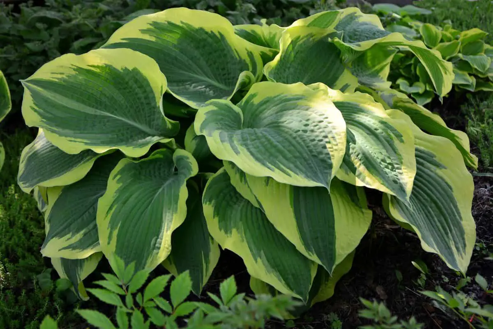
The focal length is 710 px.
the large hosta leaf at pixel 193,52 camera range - 1.4 m
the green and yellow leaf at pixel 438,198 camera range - 1.2 m
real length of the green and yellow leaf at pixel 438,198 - 0.3 m
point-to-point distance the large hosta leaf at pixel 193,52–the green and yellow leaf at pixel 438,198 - 0.5 m
